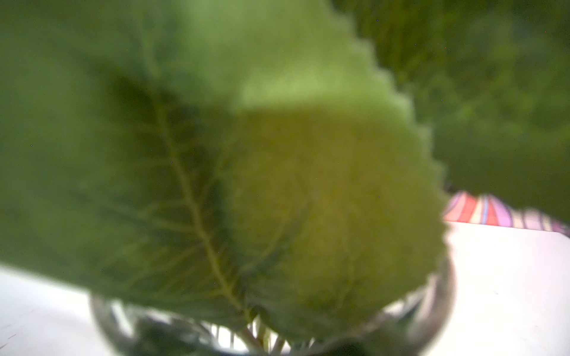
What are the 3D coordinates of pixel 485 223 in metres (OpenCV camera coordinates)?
(0.474, 0.095, 0.443)

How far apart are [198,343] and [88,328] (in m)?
0.307

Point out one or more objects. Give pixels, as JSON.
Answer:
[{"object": "leaf", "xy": [216, 184]}]

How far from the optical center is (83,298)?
0.970 feet

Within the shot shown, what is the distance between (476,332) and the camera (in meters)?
0.231

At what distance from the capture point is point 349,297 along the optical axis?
0.063 m

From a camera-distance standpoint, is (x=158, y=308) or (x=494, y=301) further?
(x=494, y=301)

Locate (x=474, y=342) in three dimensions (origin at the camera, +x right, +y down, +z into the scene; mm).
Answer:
(225, 172, 222)

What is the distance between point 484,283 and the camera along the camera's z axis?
290mm

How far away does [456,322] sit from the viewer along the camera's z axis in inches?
9.51

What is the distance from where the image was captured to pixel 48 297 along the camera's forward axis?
300mm

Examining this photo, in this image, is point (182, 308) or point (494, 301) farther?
point (494, 301)

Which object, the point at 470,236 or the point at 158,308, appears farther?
the point at 470,236

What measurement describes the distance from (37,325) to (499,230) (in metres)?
0.781

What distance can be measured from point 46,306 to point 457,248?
2.183 feet

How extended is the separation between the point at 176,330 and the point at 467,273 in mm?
418

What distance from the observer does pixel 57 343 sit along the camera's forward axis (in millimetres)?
241

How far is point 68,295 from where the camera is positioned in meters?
0.301
